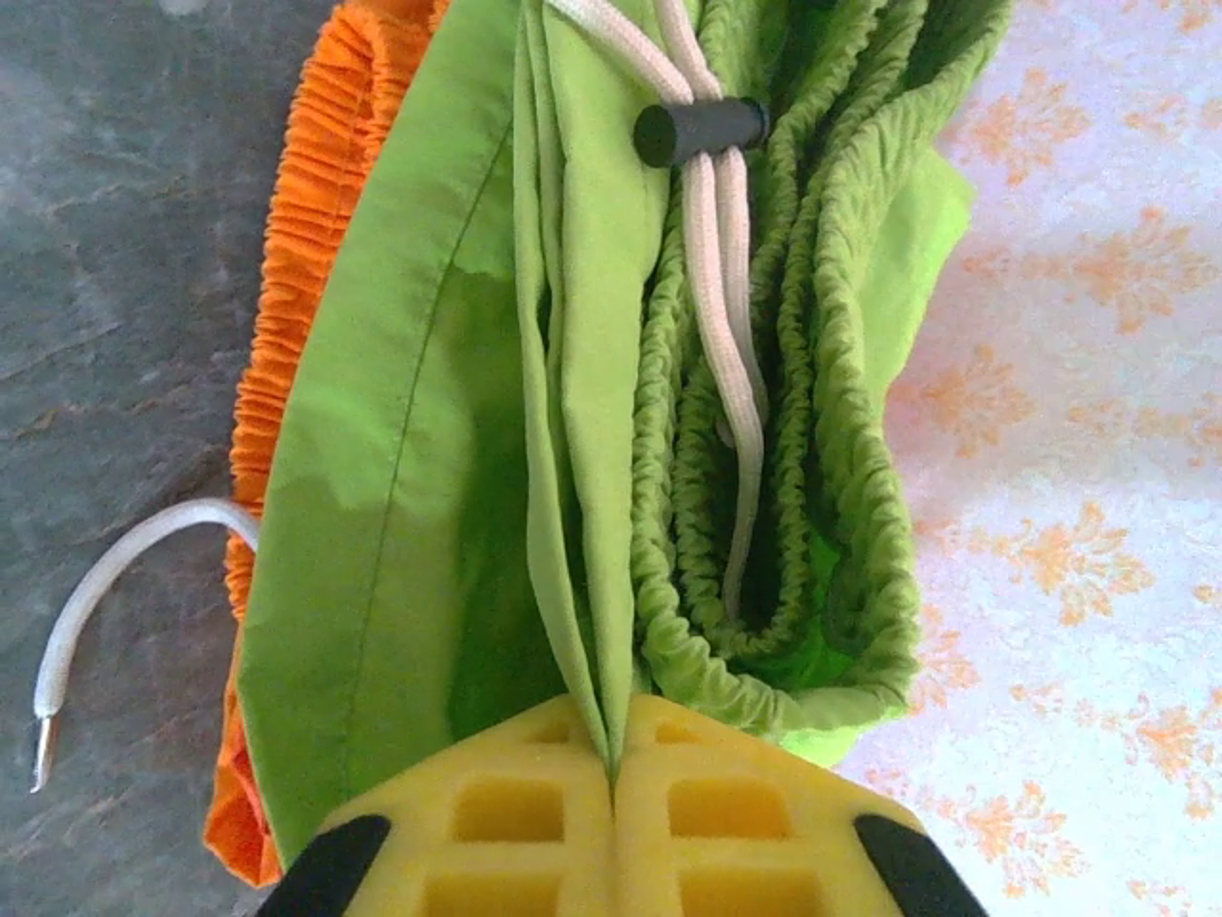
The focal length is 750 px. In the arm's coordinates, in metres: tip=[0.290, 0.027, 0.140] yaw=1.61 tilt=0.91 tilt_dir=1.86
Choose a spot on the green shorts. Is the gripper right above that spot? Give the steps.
Green shorts: at (432, 478)
Where the gripper would land: (483, 665)
Offset right in the image ≈ -0.002 m
Offset up in the image ≈ 0.028 m
Image right, in the arm's axes = (cos(yaw), sin(yaw)) = (cos(1.61), sin(1.61)) = (-0.039, 0.999)
Image up, in the arm's axes = (-sin(yaw), cos(yaw)) = (-0.999, -0.039)
Move = offset right × image right + offset up × image up = -0.002 × (-0.039, 0.999) + 0.028 × (-0.999, -0.039) = (-0.028, -0.003) m
Target = tip + move = (0.290, 0.027) + (-0.028, -0.003) = (0.262, 0.024) m
Length of the move = √((-0.028)² + (-0.003)²) = 0.028 m
Lined up (within 0.02 m)? 0.028 ≥ 0.02, so no
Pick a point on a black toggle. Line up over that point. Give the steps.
Black toggle: at (699, 130)
Where the gripper would land: (483, 665)
Offset right in the image ≈ 0.034 m
Offset up in the image ≈ 0.076 m
Image right, in the arm's axes = (cos(yaw), sin(yaw)) = (cos(1.61), sin(1.61)) = (-0.039, 0.999)
Image up, in the arm's axes = (-sin(yaw), cos(yaw)) = (-0.999, -0.039)
Move = offset right × image right + offset up × image up = 0.034 × (-0.039, 0.999) + 0.076 × (-0.999, -0.039) = (-0.077, 0.031) m
Target = tip + move = (0.290, 0.027) + (-0.077, 0.031) = (0.213, 0.058) m
Length of the move = √((-0.077)² + 0.031²) = 0.083 m
Lined up before the move (within 0.02 m)? 0.083 ≥ 0.02, so no
